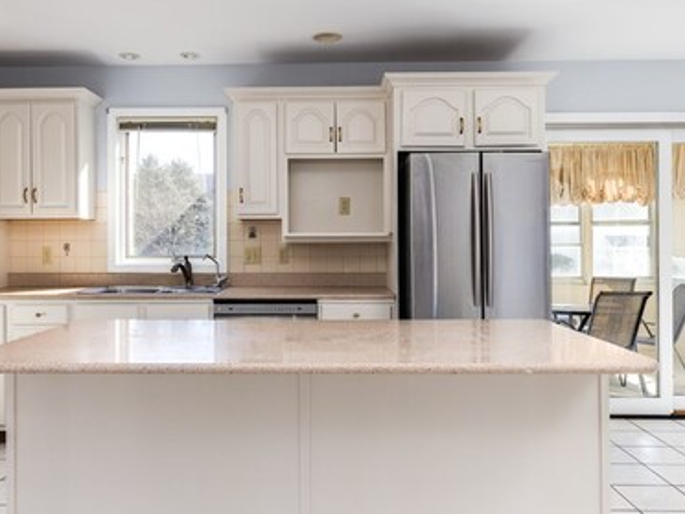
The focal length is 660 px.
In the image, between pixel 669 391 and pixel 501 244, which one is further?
pixel 669 391

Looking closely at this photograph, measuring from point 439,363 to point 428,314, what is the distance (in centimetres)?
215

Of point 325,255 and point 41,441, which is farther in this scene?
point 325,255

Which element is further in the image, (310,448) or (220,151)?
(220,151)

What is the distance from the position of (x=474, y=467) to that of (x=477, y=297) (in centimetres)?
194

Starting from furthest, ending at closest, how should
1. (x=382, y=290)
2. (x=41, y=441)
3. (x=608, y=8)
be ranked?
1. (x=382, y=290)
2. (x=608, y=8)
3. (x=41, y=441)

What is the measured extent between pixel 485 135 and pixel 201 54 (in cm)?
190

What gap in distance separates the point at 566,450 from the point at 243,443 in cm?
95

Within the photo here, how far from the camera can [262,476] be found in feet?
6.43

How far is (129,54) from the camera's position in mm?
4281

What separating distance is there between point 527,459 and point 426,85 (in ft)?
8.57

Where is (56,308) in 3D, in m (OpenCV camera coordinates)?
(-1.73, 0.31, 3.89)

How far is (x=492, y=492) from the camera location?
1.97 metres

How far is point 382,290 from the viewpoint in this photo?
4408mm

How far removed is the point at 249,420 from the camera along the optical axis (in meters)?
1.96

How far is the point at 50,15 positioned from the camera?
3.57 m

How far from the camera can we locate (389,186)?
4.15m

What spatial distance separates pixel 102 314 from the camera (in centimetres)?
390

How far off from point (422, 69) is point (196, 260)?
80.6 inches

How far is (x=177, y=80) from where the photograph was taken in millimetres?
4564

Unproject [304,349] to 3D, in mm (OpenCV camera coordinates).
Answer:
(-113, 273, 1939)

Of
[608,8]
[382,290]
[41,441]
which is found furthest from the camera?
[382,290]

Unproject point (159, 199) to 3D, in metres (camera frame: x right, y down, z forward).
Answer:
(-1.30, -0.40, 4.63)
